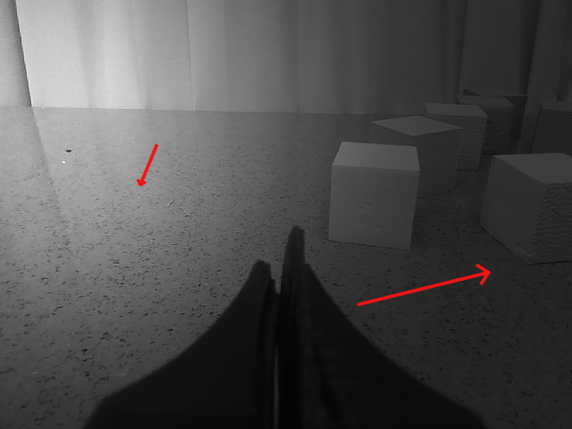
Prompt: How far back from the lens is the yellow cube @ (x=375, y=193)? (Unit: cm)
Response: Looks like 30.8 centimetres.

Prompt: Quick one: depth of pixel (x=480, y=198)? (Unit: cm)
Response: Looks like 40.7 centimetres.

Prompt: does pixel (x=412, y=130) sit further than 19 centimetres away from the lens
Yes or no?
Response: Yes

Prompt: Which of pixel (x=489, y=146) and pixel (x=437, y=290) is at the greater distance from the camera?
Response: That would be pixel (x=489, y=146).

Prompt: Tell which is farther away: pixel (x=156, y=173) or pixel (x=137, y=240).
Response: That's pixel (x=156, y=173).

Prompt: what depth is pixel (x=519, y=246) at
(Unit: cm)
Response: About 31.0 centimetres from the camera.

